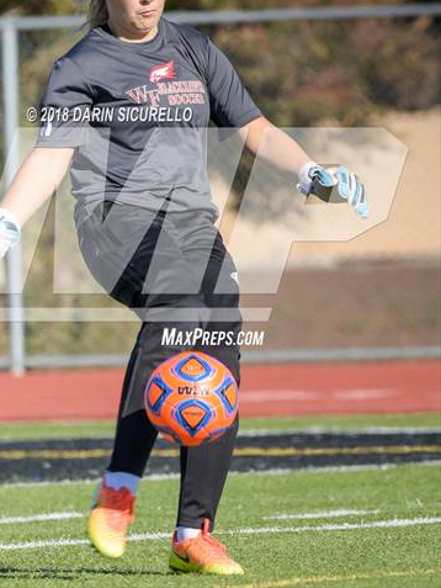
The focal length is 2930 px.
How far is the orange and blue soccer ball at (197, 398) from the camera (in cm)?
856.2
